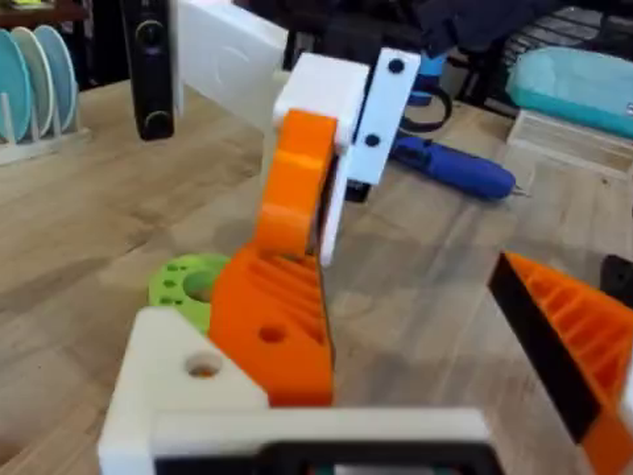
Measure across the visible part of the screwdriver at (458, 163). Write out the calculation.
True size ≈ 4.5 cm
Opposite edges: (450, 185), (463, 152)
Size in pixels = √((463 − 450)² + (185 − 152)²) = 35 px
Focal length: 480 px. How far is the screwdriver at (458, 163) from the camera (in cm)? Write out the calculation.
Distance from the camera = focal length × true size / size in pixels = 480 × 4.5 / 35 = 61.7 cm
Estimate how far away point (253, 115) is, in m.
0.289
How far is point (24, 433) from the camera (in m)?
0.290
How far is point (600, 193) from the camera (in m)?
0.693
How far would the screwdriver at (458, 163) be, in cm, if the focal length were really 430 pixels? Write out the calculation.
Distance from the camera = focal length × true size / size in pixels = 430 × 4.5 / 35 = 55.3 cm
